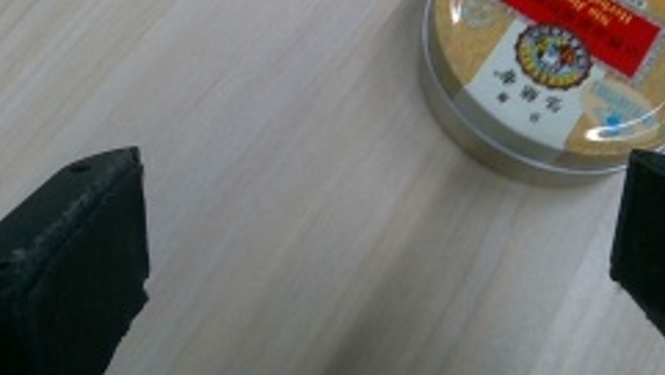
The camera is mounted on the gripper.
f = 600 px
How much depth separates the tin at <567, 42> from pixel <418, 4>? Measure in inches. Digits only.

1.1

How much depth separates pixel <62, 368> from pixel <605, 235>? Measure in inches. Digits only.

3.3

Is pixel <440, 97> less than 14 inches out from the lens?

Yes.

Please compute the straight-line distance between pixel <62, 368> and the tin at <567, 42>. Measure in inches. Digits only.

5.0

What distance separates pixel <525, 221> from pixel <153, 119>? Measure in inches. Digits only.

3.9

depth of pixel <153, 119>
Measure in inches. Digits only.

6.1

